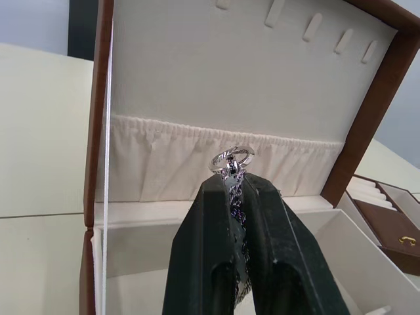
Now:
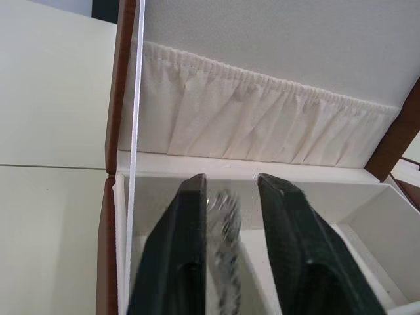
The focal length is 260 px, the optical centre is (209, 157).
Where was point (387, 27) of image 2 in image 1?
[320, 83]
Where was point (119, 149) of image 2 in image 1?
[96, 202]
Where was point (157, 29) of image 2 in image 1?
[124, 104]
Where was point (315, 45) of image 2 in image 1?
[262, 102]
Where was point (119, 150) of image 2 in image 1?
[96, 203]
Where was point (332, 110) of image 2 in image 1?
[283, 151]
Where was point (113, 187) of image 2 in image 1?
[91, 239]
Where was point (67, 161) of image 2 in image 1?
[48, 209]
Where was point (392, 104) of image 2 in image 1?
[336, 140]
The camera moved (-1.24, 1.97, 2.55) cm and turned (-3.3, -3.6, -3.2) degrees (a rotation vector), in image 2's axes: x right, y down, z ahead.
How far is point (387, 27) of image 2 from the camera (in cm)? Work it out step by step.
Same point in image 1: (320, 83)
Lens distortion: small
With the camera's turn undone = (320, 83) rotated by (3.3, 3.6, 3.2) degrees = (347, 71)
Disparity in y = 71 − 27 = 44 px
Pixels from centre = 71 − 157 = -86 px
Depth = (focal length × move down − pixels from centre × move ahead) / disparity = (260 × 1.97 − (-86) × 2.55) / 44 = (512.2 − (-219.3)) / 44 = 731.5 / 44 = 16.6 cm
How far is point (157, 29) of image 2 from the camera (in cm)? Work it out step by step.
Same point in image 1: (124, 104)
Lens distortion: small
With the camera's turn undone = (124, 104) rotated by (3.3, 3.6, 3.2) degrees = (144, 85)
Disparity in y = 85 − 29 = 56 px
Pixels from centre = 85 − 157 = -72 px
Depth = (focal length × move down − pixels from centre × move ahead) / disparity = (260 × 1.97 − (-72) × 2.55) / 56 = (512.2 − (-183.6)) / 56 = 695.8 / 56 = 12.4 cm
